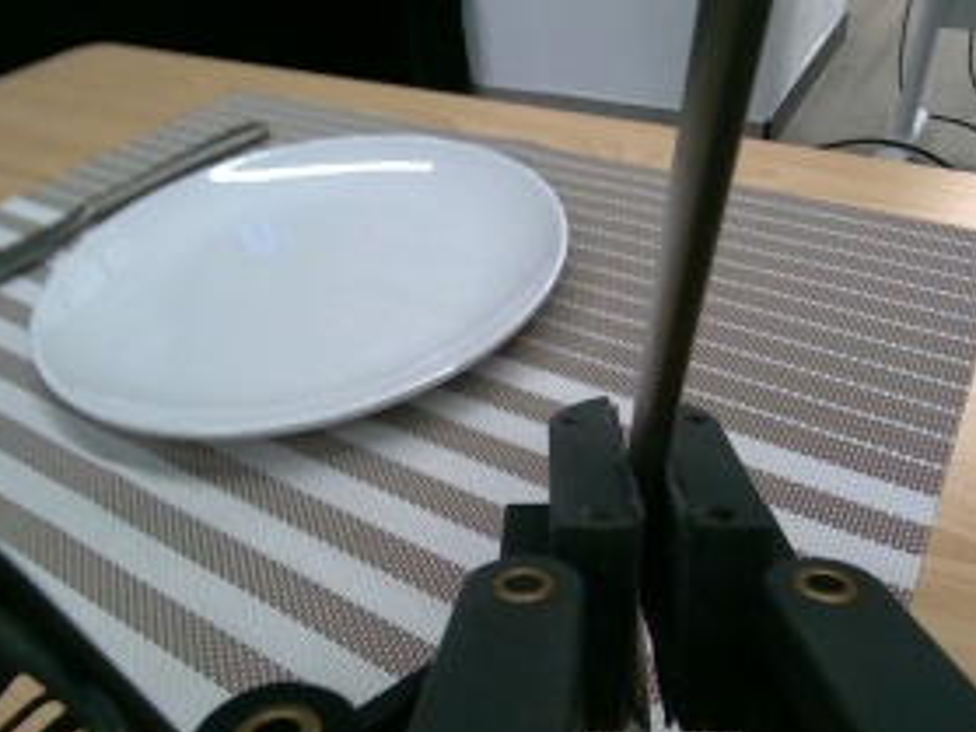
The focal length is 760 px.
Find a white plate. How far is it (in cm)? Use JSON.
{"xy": [302, 285], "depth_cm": 30.4}
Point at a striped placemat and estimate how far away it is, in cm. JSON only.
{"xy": [257, 562], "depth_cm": 21.1}
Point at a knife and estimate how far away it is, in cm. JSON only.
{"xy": [5, 264], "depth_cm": 33.1}
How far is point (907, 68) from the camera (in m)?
1.560
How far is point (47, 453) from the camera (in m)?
0.249
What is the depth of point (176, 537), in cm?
21.9
